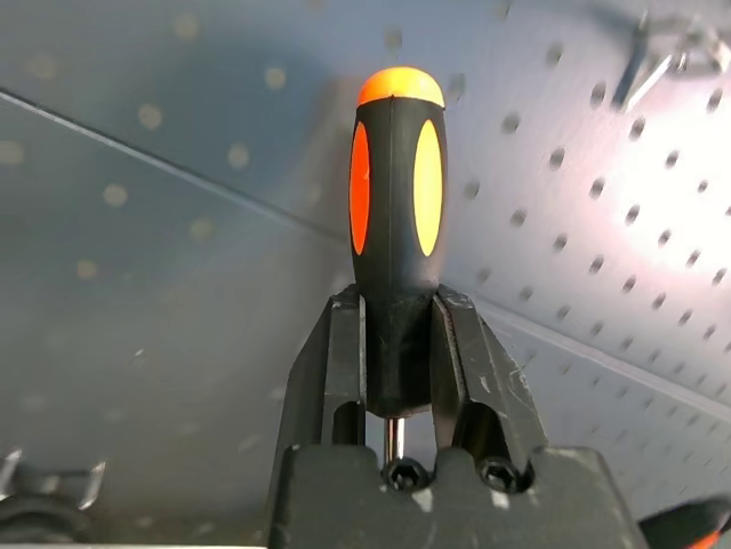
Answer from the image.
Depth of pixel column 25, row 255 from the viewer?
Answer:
126 millimetres
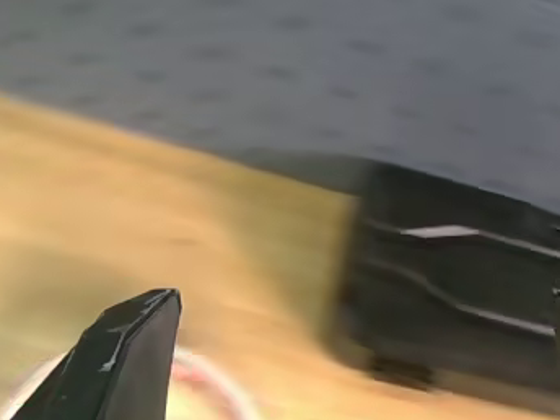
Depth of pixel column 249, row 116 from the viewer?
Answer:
260 millimetres
